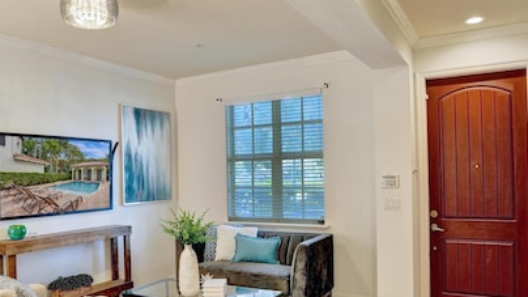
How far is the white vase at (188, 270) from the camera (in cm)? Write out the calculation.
Edge pixels: (189, 244), (189, 296)
Real size ≈ 40.9 cm
Size in pixels = 296 - 244 = 52 px
Focal length ≈ 440 px
Distance = focal length · real size / size in pixels = 440 · 40.9 / 52 = 346.1 cm
